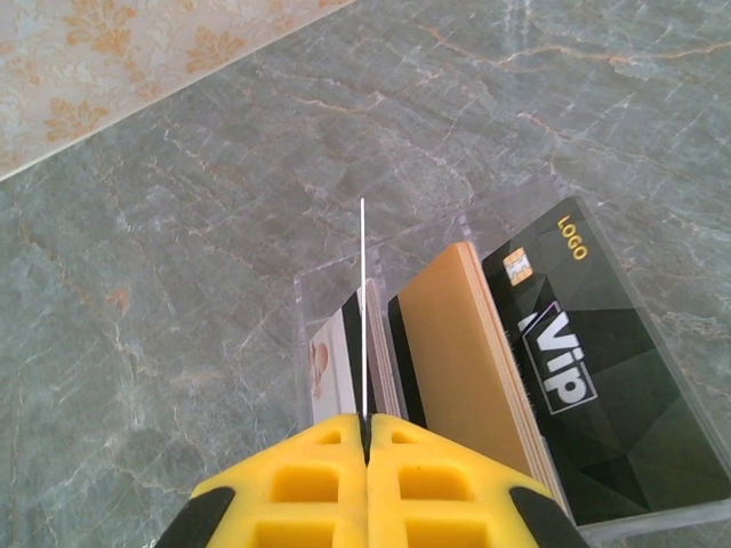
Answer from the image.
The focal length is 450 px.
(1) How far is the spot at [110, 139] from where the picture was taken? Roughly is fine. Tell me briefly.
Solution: Maybe 33 cm.
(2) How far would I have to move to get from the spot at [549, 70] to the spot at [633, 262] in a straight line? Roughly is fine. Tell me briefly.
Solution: Around 14 cm.
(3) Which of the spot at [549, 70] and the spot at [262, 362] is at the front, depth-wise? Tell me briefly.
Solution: The spot at [262, 362], I think.
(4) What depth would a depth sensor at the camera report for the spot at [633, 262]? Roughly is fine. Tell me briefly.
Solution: 19 cm.
